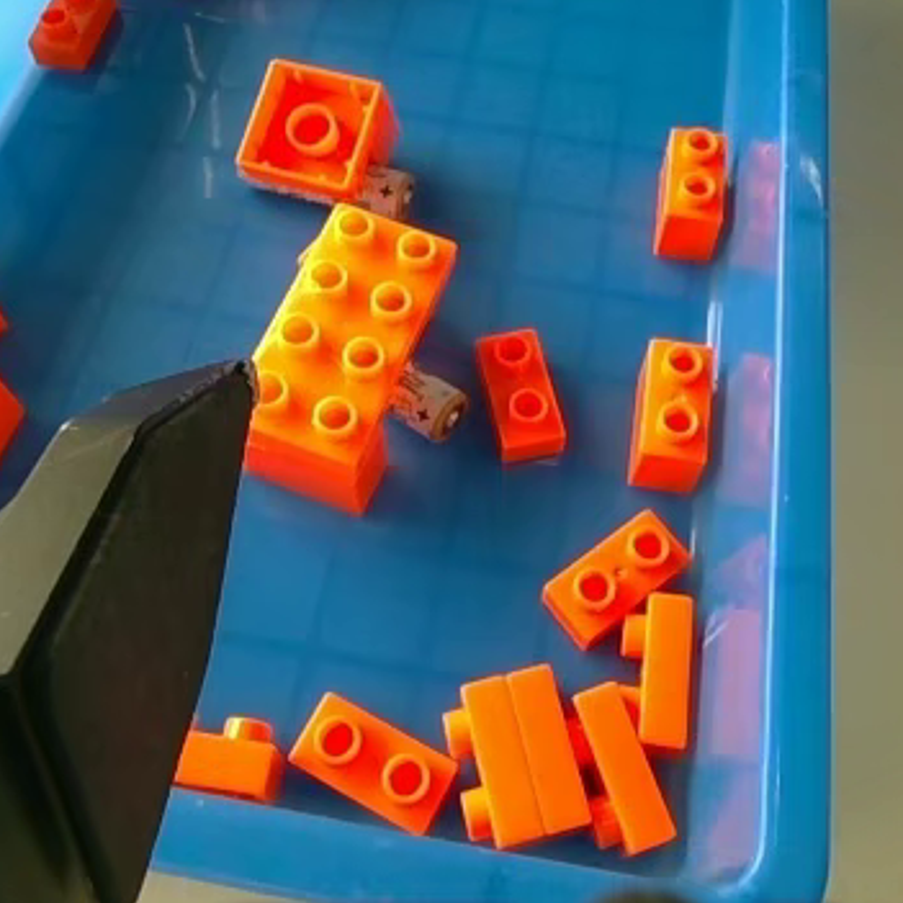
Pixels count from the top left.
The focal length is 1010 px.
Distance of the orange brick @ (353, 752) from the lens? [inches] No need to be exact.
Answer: 7 in
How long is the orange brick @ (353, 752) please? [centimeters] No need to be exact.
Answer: 3 cm
